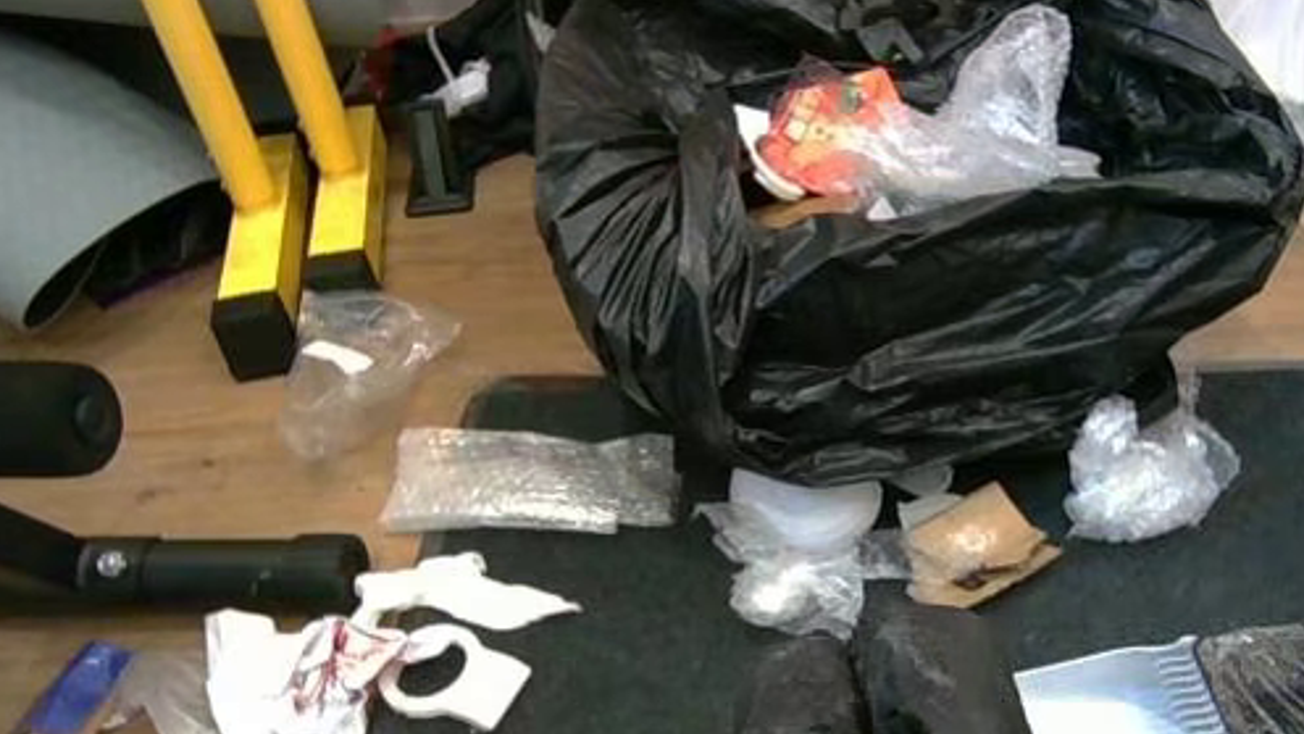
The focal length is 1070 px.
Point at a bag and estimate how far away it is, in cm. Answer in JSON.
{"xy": [826, 348], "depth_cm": 70.4}
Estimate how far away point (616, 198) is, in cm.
65.3
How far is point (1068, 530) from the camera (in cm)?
74.6
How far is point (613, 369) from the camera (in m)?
0.652
